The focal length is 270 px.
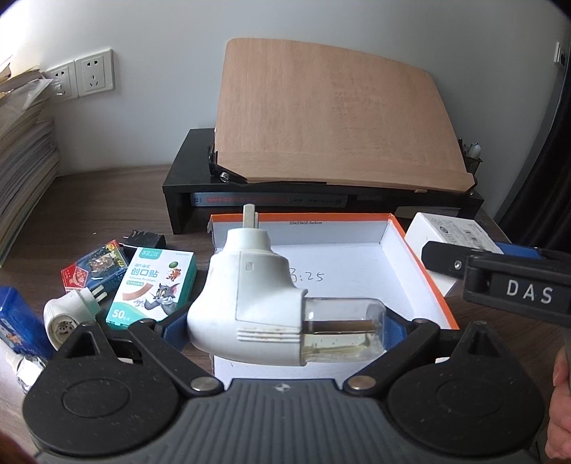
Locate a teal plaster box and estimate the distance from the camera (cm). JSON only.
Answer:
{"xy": [153, 285], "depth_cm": 23.7}

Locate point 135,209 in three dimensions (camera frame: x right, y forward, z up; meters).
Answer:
(-0.231, 0.365, 0.052)

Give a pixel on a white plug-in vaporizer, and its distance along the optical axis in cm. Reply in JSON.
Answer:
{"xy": [249, 296], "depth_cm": 11.0}

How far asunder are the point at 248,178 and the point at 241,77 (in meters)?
0.173

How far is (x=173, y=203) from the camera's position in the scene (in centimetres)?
30.2

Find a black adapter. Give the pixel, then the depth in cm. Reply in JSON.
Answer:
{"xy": [146, 239], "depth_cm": 29.4}

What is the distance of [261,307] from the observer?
4.22 inches

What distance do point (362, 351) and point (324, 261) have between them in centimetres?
21.7

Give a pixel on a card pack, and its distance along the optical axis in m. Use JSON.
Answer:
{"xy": [95, 271], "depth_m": 0.251}

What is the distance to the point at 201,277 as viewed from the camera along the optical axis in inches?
11.38

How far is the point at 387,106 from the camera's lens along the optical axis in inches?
13.84

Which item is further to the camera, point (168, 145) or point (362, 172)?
point (168, 145)

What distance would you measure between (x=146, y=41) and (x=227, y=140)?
0.913 feet

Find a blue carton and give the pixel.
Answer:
(14, 321)

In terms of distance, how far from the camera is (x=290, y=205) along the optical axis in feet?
1.304

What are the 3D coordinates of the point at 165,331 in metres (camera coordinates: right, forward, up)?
(-0.048, 0.095, -0.035)

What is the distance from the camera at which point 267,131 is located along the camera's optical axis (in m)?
0.311

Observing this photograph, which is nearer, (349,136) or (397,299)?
(397,299)

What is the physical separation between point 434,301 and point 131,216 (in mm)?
414

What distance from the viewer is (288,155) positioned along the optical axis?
11.60 inches

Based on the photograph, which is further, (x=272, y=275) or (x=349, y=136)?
(x=349, y=136)

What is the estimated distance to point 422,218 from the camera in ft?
0.538
